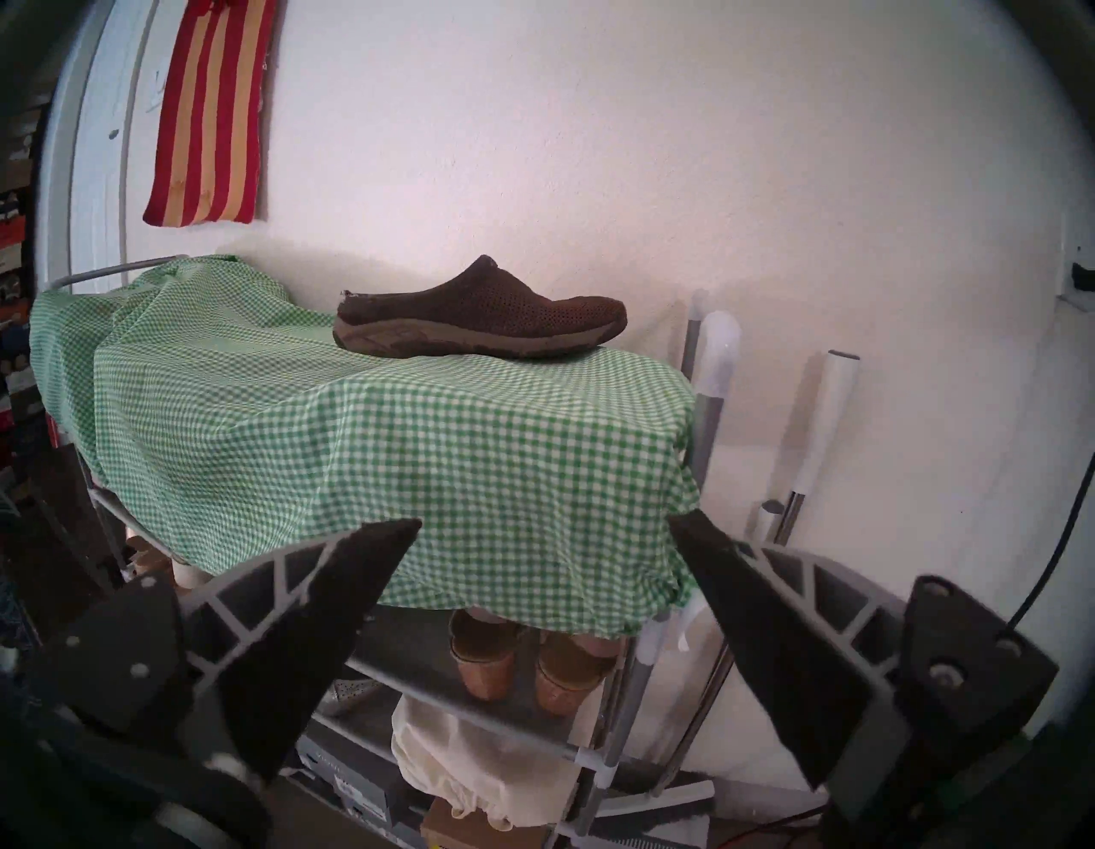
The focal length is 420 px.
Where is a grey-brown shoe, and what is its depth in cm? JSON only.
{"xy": [484, 310], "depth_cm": 33.7}
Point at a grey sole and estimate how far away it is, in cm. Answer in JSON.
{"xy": [401, 337], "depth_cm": 33.4}
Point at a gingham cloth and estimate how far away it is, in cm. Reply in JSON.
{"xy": [211, 402], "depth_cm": 25.2}
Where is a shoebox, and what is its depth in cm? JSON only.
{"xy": [359, 776], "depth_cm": 43.6}
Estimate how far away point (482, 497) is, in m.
0.211
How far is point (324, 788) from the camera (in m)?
0.703
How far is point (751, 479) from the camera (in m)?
0.492
